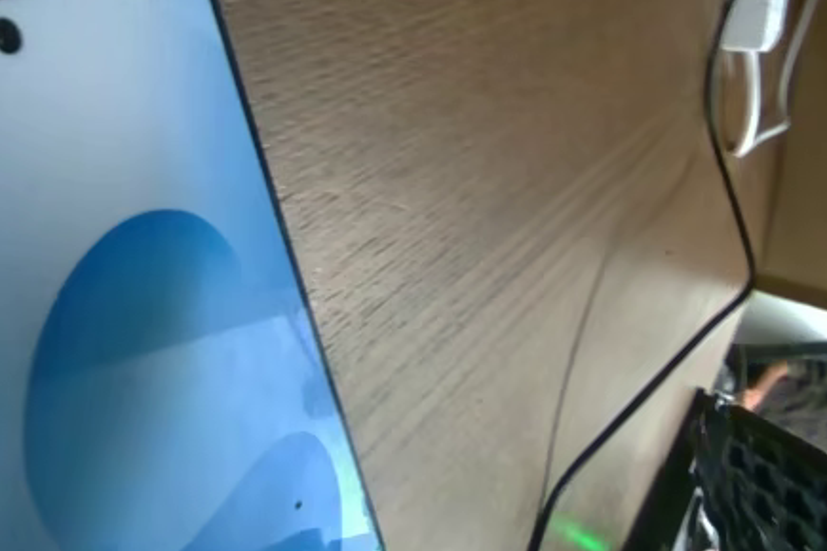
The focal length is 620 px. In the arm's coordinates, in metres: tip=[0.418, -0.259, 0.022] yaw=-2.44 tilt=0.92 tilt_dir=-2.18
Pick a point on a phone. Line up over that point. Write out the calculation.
Phone: at (73, 386)
Spot straight below the gripper: (287, 372)
Error right in the picture ~ -0.037 m
Error up in the picture ~ 0.014 m (as if seen from straight overhead; perspective puts the point's pixel below the landing spot)
Picture right, in the arm's axes = (cos(yaw), sin(yaw)) = (cos(-2.44), sin(-2.44)) = (-0.764, -0.645)
Picture up, in the arm's axes = (-sin(yaw), cos(yaw)) = (0.645, -0.764)
Move = error right * picture right + error up * picture up = -0.037 * (-0.764, -0.645) + 0.014 * (0.645, -0.764) = (0.037, 0.013) m
Target = tip + move = (0.418, -0.259) + (0.037, 0.013) = (0.455, -0.246) m
Length of the move = sqrt(0.037**2 + 0.013**2) = 0.039 m
Already lined up (within 0.02 m)? 0.039 >= 0.02, so no
